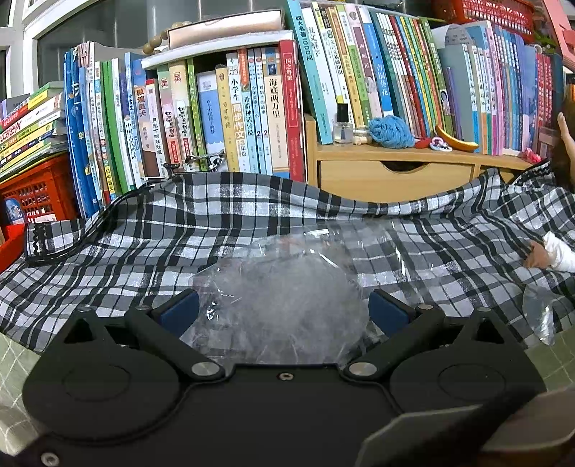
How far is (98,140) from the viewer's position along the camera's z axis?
0.300 m

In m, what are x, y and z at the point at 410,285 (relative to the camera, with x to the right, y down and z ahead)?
(0.108, 0.051, 0.214)

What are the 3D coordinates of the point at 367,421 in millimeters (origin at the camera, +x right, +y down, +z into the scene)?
(16, 38, 41)

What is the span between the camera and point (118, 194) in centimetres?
35.1

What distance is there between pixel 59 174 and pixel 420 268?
48.6cm

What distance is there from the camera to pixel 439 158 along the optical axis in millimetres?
313

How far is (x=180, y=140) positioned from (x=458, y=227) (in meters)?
0.385

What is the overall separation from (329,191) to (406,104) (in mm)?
190

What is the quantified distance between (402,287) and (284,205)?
6.81 inches

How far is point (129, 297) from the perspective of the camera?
0.215 m

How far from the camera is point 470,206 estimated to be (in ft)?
1.030

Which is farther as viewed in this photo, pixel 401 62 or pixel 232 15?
pixel 401 62

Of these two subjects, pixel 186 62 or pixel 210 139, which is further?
pixel 210 139

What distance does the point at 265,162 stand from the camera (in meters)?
0.348

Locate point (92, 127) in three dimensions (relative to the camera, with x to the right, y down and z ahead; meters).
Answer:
(-0.270, -0.138, 0.287)

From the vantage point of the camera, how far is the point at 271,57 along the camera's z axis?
0.942 feet

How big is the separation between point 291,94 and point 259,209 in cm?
14.6

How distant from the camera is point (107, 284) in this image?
233mm

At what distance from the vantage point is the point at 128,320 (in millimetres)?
80

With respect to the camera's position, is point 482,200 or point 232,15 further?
point 482,200

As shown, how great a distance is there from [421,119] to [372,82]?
96 millimetres
